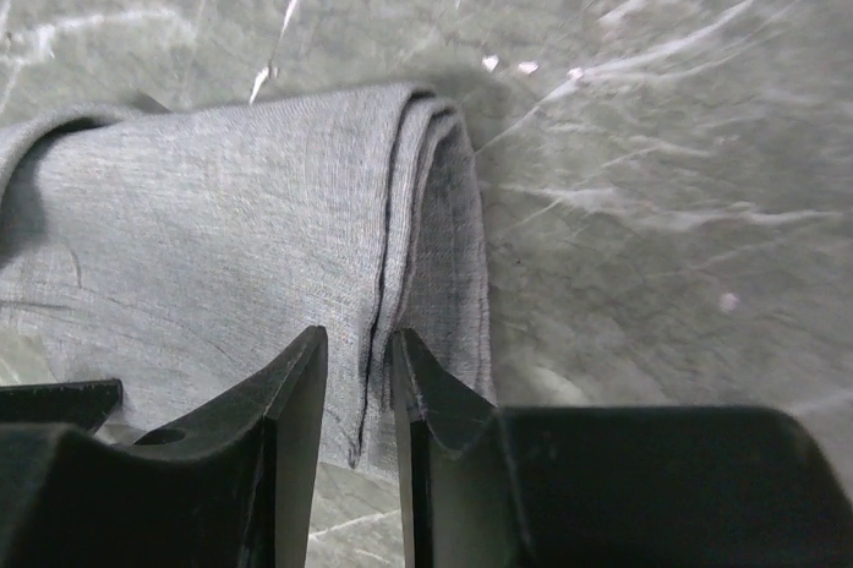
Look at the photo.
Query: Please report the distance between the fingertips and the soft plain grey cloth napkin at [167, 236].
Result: Roughly 10.0 centimeters.
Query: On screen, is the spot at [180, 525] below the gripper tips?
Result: Yes.
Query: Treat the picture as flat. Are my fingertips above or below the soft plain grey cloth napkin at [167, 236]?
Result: Below.
